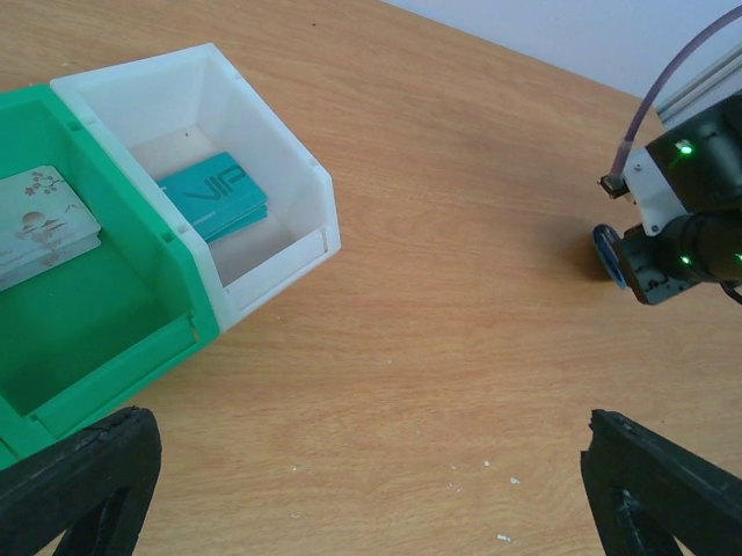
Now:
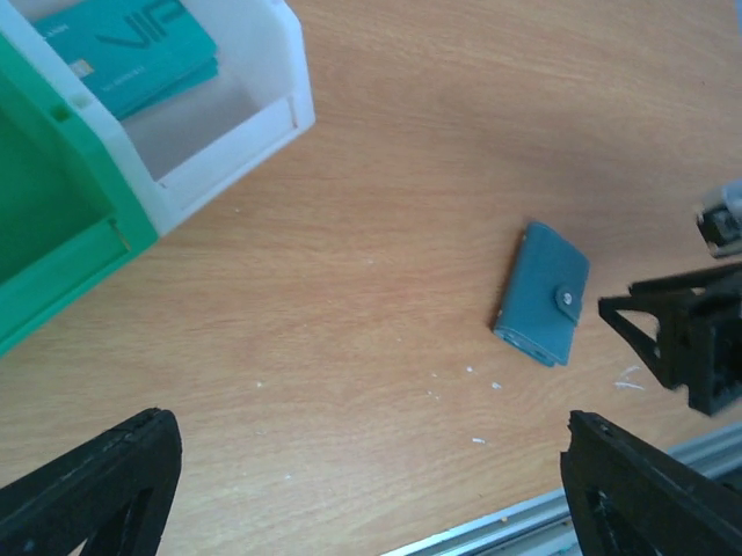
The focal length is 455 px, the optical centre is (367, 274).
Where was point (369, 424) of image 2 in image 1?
[395, 513]
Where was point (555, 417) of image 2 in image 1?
[580, 517]
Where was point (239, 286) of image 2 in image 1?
[279, 380]
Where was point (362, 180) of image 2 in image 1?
[379, 294]
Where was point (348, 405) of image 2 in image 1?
[374, 493]
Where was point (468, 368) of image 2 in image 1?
[486, 462]
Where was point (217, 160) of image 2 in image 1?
[268, 274]
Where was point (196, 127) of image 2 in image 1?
[249, 255]
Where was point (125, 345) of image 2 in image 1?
[183, 427]
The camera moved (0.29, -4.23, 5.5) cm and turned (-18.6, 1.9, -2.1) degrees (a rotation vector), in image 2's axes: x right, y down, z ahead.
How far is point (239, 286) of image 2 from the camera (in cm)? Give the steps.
In image 1: (279, 380)
Lens distortion: small
Corrected for the turn = (279, 380) rotated by (18.6, -1.9, 2.1) degrees = (264, 227)
Disparity in y = 227 − 286 = -59 px
Pixels from centre = 227 − 274 = -47 px
Depth = (focal length × move down − pixels from centre × move ahead) / disparity = (455 × (-4.23) − (-47) × 5.5) / (-59) = (-1924.65 − (-258.5)) / (-59) = -1666.15 / (-59) = 28.2 cm
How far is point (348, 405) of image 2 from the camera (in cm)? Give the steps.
In image 1: (374, 493)
Lens distortion: small
Corrected for the turn = (374, 493) rotated by (18.6, -1.9, 2.1) degrees = (354, 331)
Disparity in y = 331 − 405 = -74 px
Pixels from centre = 331 − 274 = 57 px
Depth = (focal length × move down − pixels from centre × move ahead) / disparity = (455 × (-4.23) − 57 × 5.5) / (-74) = (-1924.65 − 313.5) / (-74) = -2238.15 / (-74) = 30.2 cm
